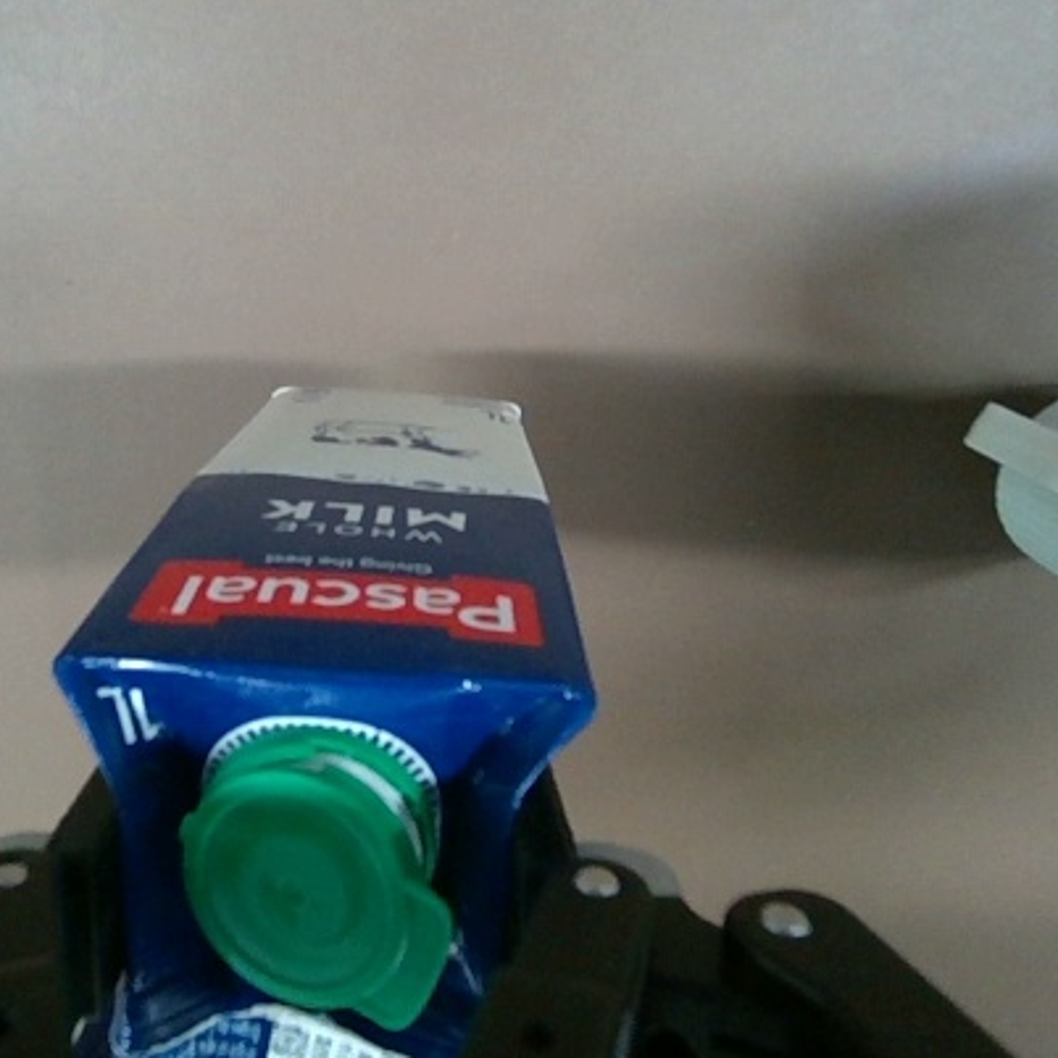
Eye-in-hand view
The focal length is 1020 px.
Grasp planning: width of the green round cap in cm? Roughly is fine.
3 centimeters
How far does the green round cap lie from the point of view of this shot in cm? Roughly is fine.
12 centimeters
